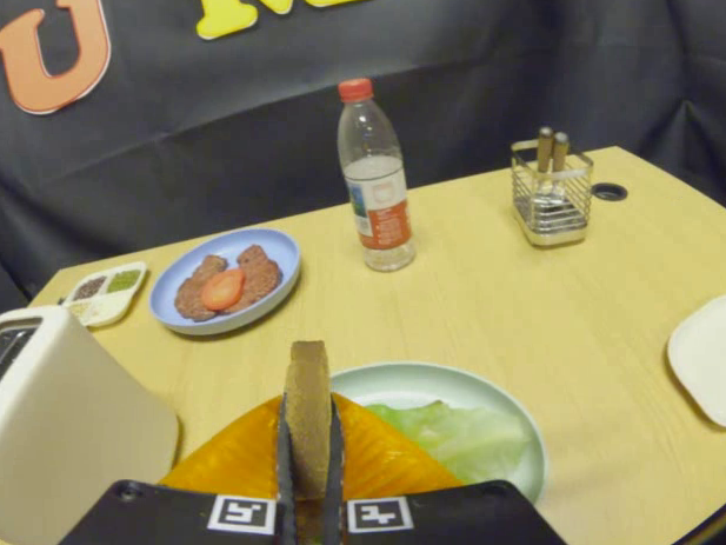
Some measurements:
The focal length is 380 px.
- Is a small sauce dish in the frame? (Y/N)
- Y
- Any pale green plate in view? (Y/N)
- Y
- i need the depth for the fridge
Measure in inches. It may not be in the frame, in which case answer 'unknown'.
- unknown
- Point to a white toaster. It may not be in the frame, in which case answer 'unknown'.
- x=40, y=424
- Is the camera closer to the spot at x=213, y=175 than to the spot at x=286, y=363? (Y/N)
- N
